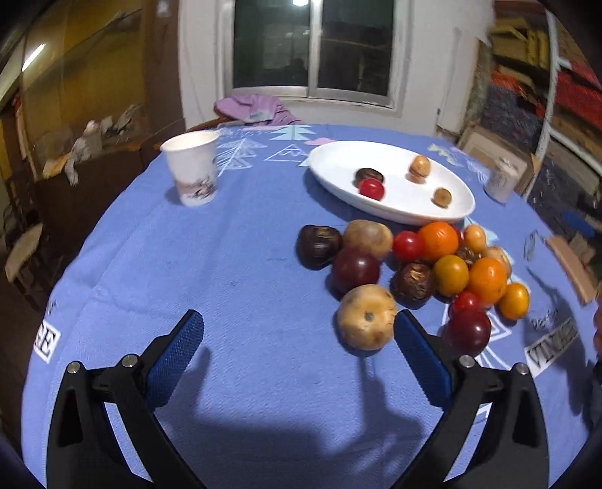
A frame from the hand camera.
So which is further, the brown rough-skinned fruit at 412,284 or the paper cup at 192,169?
the paper cup

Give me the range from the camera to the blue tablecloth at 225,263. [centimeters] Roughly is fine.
20 cm

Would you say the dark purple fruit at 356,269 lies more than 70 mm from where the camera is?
yep

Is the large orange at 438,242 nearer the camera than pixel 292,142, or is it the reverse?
the large orange at 438,242

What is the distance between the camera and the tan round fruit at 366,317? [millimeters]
143 mm

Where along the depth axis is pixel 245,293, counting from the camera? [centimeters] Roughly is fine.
18 cm

